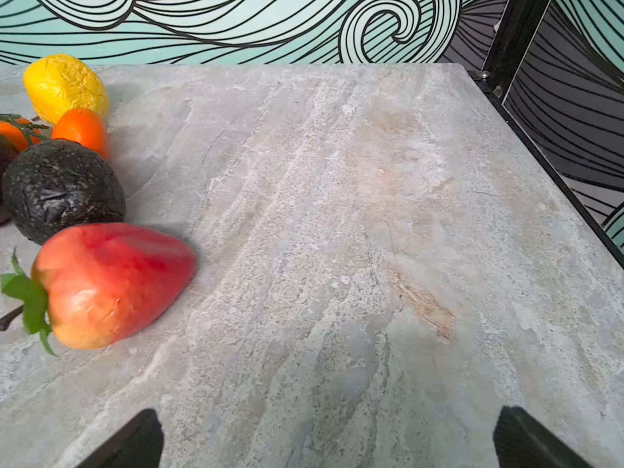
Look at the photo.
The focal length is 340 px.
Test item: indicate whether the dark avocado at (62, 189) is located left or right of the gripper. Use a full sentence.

In the photo, the dark avocado at (62, 189) is found to the left of the gripper.

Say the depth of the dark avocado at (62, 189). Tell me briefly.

The depth of the dark avocado at (62, 189) is 18.8cm.

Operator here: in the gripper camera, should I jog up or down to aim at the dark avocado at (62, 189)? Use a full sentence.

Per the wrist feed, pointing the jaws at the dark avocado at (62, 189) needs a move up.

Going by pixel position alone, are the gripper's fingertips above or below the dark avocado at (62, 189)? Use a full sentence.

In the 2D image, the gripper's fingertips are below the dark avocado at (62, 189).

